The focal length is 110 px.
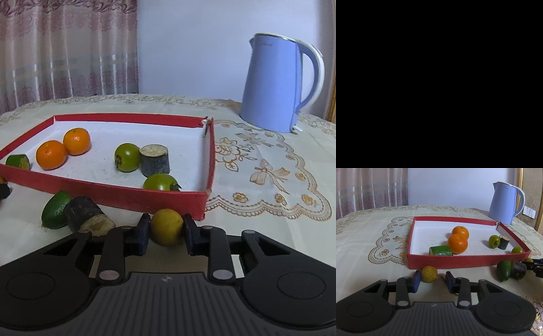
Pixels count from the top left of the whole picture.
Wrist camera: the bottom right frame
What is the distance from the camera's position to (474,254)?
0.230 meters

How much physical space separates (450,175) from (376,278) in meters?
1.178

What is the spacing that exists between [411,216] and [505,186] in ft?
1.645

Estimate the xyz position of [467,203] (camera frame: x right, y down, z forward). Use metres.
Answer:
(0.325, -0.537, 1.061)

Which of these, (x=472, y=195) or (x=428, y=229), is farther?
(x=472, y=195)

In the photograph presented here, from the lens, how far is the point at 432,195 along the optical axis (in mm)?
1096

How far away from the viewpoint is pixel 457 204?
109.2 centimetres

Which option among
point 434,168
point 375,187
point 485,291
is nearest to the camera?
point 485,291

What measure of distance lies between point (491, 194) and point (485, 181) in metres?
0.156

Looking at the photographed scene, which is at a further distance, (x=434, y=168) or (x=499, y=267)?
(x=434, y=168)

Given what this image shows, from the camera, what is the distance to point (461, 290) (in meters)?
0.078

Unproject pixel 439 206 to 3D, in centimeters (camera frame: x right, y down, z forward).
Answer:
(0.1, -27.5, 58.9)

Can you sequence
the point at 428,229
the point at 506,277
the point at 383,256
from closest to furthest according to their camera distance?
1. the point at 506,277
2. the point at 383,256
3. the point at 428,229

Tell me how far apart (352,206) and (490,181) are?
129.8 centimetres

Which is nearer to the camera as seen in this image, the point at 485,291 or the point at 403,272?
the point at 485,291

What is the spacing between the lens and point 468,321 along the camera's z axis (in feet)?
0.154

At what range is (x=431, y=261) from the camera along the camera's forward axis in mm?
168

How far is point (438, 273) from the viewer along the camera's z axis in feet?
0.578

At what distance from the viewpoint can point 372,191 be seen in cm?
66.2

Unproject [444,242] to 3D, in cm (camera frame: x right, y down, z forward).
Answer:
(1.3, -2.3, 25.8)

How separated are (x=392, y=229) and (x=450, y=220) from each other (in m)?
0.186

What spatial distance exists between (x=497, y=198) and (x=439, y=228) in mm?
404

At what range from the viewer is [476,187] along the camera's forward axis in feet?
3.012
